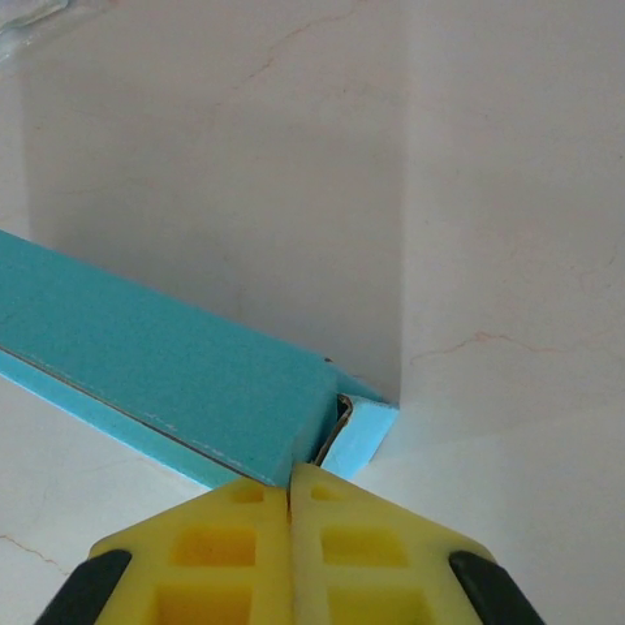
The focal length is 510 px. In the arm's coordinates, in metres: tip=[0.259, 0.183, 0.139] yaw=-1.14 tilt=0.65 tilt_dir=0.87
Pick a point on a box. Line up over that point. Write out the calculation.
Box: pixel (103, 345)
Where the gripper would land: (381, 427)
Error right in the image ≈ -0.036 m
Error up in the image ≈ 0.027 m
Image right, in the arm's axes = (cos(yaw), sin(yaw)) = (cos(-1.14), sin(-1.14)) = (0.418, -0.909)
Image up, in the arm's axes = (-sin(yaw), cos(yaw)) = (0.909, 0.418)
Move = error right * image right + error up * image up = -0.036 * (0.418, -0.909) + 0.027 * (0.909, 0.418) = (0.009, 0.044) m
Goal = tip + move = (0.259, 0.183) + (0.009, 0.044) = (0.268, 0.227) m
Distance to move = sqrt(0.009^2 + 0.044^2) = 0.045 m
Lined up to begin with (within 0.02 m)? 0.045 >= 0.02, so no
